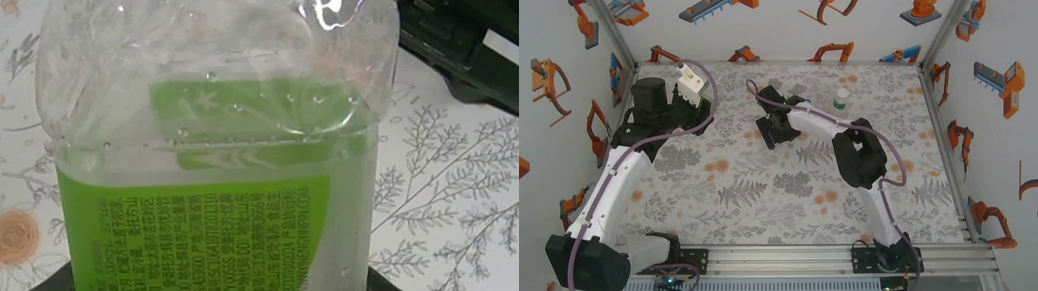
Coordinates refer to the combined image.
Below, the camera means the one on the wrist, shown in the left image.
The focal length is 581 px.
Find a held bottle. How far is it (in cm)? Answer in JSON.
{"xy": [212, 46], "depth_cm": 7.8}
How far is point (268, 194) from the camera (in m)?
0.079
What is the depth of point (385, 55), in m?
0.086
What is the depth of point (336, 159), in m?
0.080
